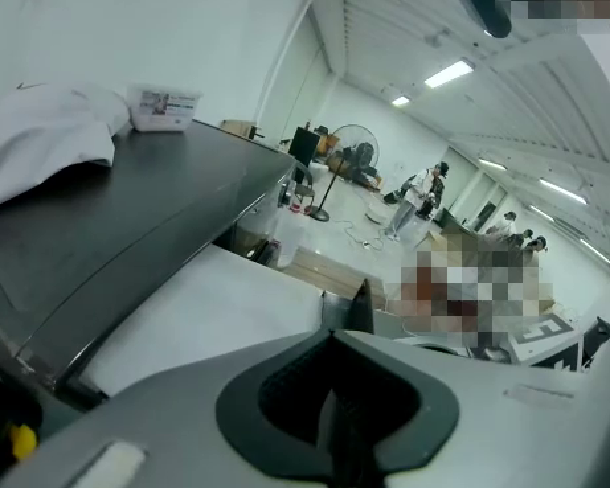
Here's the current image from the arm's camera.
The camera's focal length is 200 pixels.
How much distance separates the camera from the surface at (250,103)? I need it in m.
Approximately 1.621 m.

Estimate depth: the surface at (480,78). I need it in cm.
Approximately 154.6 cm.

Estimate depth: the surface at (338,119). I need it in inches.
Approximately 174.7 in.

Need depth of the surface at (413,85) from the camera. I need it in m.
Approximately 2.935 m.

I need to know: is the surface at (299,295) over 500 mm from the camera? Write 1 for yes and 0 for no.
0

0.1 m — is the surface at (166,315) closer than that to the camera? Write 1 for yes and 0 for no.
0

